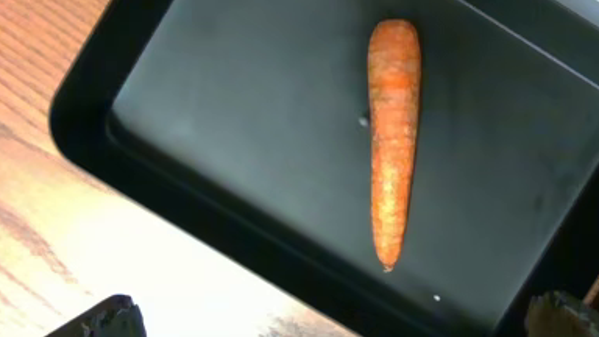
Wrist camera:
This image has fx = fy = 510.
Measured across, the carrot seen at [393, 141] comes to 2.2 centimetres.
The object referred to as the carrot seen at [393, 141] is roughly 12.9 centimetres long.
The black tray seen at [220, 63] is at a depth of 27.6 centimetres.
The real-world distance between the black tray seen at [220, 63] and the carrot seen at [393, 141] is approximately 10.3 centimetres.
